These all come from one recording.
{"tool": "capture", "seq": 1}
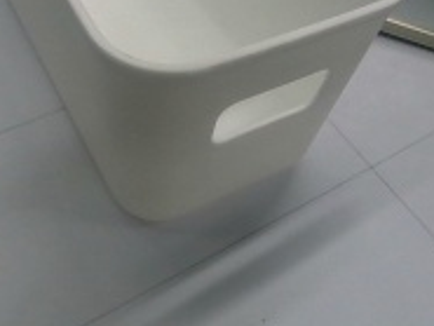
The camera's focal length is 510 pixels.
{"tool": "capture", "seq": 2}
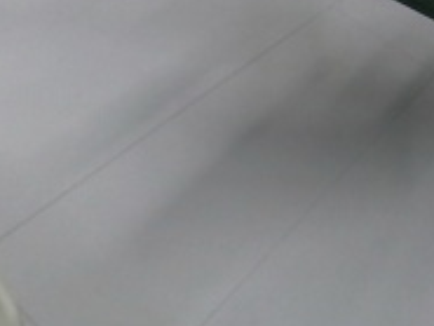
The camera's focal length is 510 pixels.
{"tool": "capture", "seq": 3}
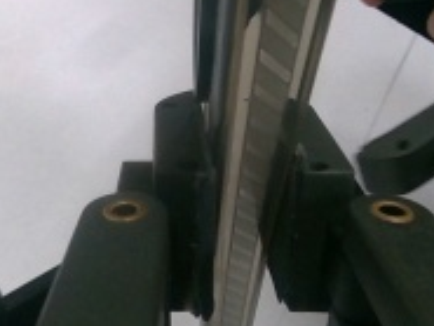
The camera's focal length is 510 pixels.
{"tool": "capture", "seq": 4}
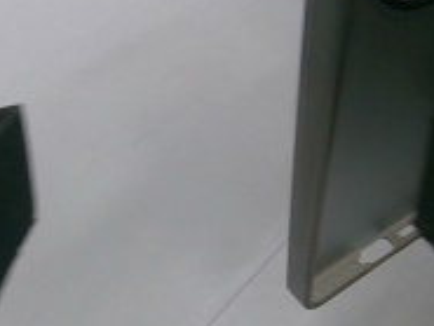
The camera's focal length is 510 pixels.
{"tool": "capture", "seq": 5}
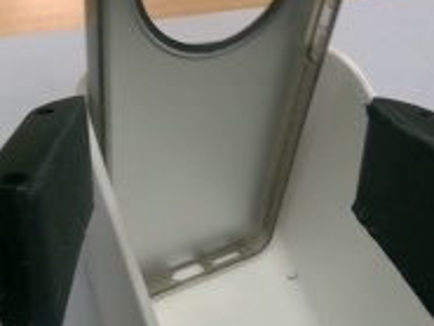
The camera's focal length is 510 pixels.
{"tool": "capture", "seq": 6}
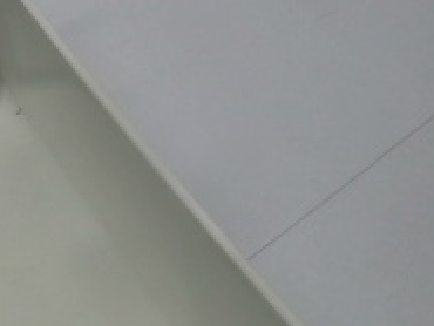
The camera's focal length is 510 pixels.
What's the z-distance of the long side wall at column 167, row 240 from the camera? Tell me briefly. Roughly 168 mm.
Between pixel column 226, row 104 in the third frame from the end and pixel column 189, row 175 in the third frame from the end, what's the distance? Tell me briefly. That's roughly 61 mm.
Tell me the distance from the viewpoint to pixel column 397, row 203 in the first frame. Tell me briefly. Estimated at 218 mm.
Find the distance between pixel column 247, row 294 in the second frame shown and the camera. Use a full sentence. Pixel column 247, row 294 in the second frame shown sits about 232 mm away.
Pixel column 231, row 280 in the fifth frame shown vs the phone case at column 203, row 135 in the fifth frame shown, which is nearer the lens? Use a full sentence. The phone case at column 203, row 135 in the fifth frame shown is the nearer one.
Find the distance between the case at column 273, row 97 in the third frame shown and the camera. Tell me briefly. Close to 81 mm.
